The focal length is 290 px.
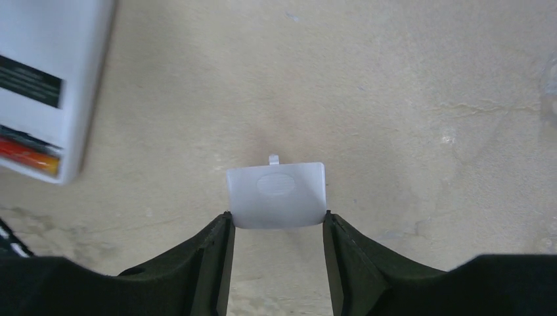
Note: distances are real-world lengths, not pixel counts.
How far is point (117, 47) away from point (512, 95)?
228mm

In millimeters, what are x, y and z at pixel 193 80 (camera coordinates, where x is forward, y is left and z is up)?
(165, 52, 47)

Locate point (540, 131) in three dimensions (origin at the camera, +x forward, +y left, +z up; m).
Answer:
(0.171, -0.156, 0.018)

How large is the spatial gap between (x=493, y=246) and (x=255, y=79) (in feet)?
0.648

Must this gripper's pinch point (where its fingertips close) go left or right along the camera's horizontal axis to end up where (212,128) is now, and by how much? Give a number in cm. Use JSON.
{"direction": "left", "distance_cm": 4.2}

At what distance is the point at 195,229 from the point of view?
7.76 inches

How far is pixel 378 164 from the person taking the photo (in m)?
0.179

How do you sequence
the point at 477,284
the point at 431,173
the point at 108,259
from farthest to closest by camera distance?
the point at 108,259, the point at 431,173, the point at 477,284

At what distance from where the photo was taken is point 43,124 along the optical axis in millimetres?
157

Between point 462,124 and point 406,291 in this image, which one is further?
point 462,124

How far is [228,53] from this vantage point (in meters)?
0.160

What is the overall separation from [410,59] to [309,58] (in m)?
0.057

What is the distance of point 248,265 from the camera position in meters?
0.206

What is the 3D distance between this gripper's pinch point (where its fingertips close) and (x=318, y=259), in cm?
7.5

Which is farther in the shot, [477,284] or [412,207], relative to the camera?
[412,207]

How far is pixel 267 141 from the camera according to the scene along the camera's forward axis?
17.6 centimetres

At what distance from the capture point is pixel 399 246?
199 millimetres

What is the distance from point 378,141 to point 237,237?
4.49 inches

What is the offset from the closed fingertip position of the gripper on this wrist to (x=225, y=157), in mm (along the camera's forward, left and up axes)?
(32, 35, 29)

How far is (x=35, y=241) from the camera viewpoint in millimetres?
204

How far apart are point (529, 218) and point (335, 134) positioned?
0.479ft

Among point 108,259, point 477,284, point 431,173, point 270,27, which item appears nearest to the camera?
point 477,284

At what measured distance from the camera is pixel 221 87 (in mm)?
166

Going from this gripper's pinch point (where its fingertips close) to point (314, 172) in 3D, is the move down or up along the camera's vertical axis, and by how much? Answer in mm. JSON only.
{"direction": "up", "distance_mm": 21}

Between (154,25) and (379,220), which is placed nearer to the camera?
(154,25)

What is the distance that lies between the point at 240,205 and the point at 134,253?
0.378ft

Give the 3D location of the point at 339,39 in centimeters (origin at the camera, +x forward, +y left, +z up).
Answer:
(15.6, -3.0, 6.7)
